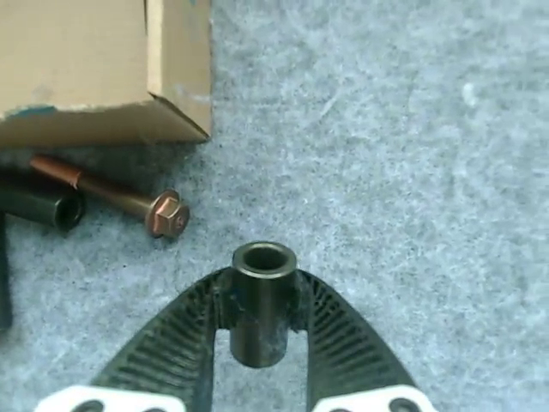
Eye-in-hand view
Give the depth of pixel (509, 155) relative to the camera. 14.7 cm
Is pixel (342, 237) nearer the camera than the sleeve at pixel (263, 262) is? no
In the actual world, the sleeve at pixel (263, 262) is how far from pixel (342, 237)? 4.6 cm
